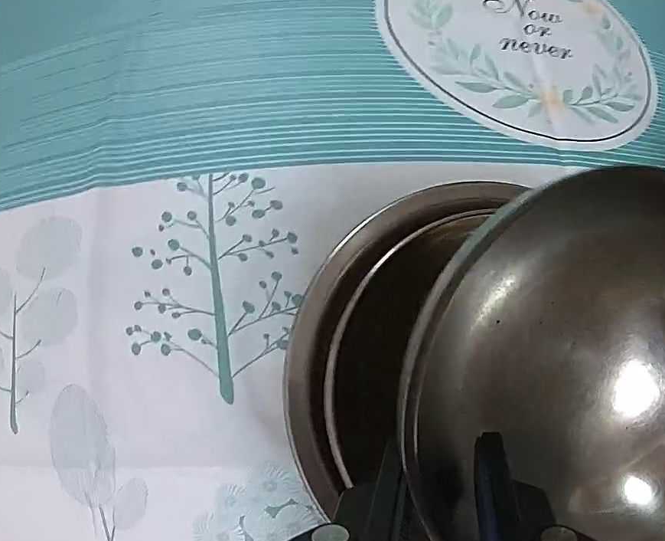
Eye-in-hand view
Is the steel bowl near column 587, row 362 farther from the camera than the tree-printed tablecloth near column 59, row 300, or is it the other way around?
The tree-printed tablecloth, by depth.
Is it the case that point column 486, row 364 is closer to the camera than point column 353, row 422?
yes
Which is the far one, point column 402, row 285 or point column 129, row 422?
point column 129, row 422
From where this photo was taken, how far away is point column 662, row 337?
Approximately 11.0 centimeters.
Could you estimate how far point column 517, row 460 is from the camera?
Roughly 11.5 centimeters.
So how far away from us is point column 329, row 128 in this picture?
23.3 centimeters from the camera.
If you measured straight from point column 329, row 128 to the steel bowl near column 587, row 362 with a ruler, what would you get?
Best guess: 17.0 centimeters.
